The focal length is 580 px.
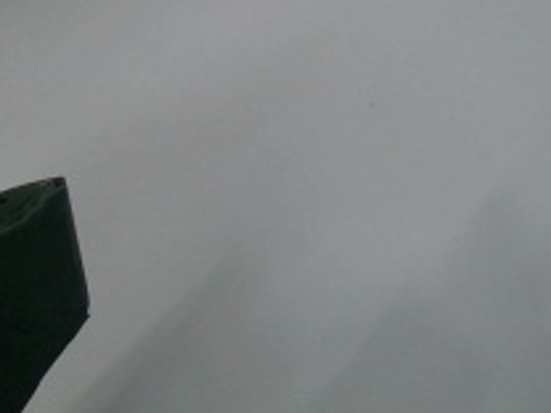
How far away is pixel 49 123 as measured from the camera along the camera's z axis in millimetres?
148

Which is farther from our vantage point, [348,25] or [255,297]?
[348,25]

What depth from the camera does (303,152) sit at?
0.142 metres

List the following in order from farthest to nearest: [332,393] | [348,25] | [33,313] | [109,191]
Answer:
[348,25], [109,191], [332,393], [33,313]

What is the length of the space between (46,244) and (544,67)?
0.134 m

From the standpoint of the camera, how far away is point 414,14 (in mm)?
163

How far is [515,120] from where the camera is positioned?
14.4cm

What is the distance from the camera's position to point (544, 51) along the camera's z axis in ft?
0.510

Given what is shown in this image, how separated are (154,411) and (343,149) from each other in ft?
0.239

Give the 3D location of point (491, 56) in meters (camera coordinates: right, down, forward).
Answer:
(0.060, -0.041, 0.155)

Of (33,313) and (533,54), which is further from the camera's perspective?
(533,54)

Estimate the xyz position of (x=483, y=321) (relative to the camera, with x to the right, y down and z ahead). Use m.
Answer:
(0.045, 0.025, 0.119)

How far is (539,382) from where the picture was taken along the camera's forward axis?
113mm

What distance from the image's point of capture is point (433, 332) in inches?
4.67

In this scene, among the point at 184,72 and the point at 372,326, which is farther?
the point at 184,72

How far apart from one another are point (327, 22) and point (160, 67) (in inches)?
1.88

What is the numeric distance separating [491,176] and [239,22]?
0.081 metres

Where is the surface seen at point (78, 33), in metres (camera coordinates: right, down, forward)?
(-0.053, -0.047, 0.162)

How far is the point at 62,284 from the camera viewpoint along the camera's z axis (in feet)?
0.277

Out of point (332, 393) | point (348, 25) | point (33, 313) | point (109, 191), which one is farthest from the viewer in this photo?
point (348, 25)

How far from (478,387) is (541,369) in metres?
0.014

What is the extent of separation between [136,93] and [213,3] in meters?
0.037

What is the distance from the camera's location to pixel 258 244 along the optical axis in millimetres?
130
